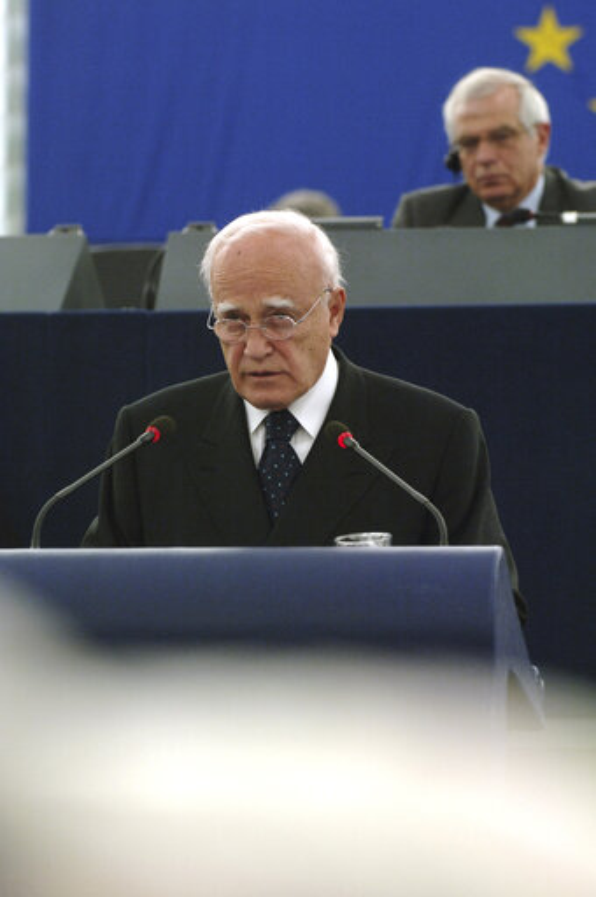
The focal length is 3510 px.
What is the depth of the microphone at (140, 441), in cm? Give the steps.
Edge pixels: (30, 537), (168, 416)
True size parallel to the image plane ~ 26.5 cm
Size in pixels = sqrt((168 - 30)**2 + (537 - 416)**2) = 184 px
Depth = focal length * true size / size in pixels = 3510 * 26.5 / 184 = 505.5 cm
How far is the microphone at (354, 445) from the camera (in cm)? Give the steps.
Edge pixels: (331, 422), (448, 537)
True size parallel to the image plane ~ 22.8 cm
Size in pixels = sqrt((448 - 331)**2 + (537 - 422)**2) = 164 px
Depth = focal length * true size / size in pixels = 3510 * 22.8 / 164 = 488.0 cm
